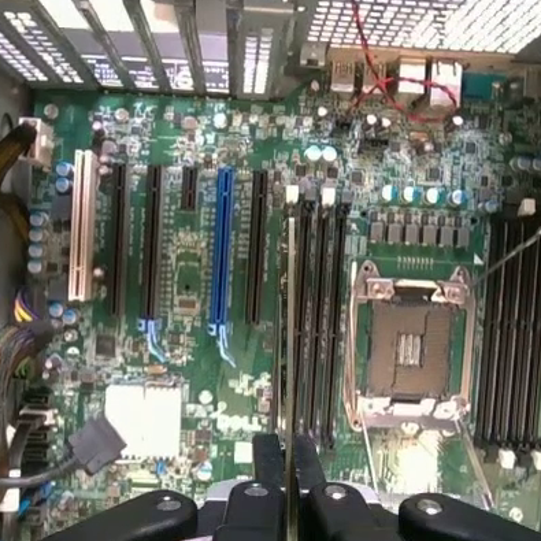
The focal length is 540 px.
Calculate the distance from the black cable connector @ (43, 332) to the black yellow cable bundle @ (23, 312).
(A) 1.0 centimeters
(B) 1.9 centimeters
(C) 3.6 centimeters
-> (C) 3.6 centimeters
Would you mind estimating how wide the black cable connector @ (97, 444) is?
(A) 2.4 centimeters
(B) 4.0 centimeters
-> (A) 2.4 centimeters
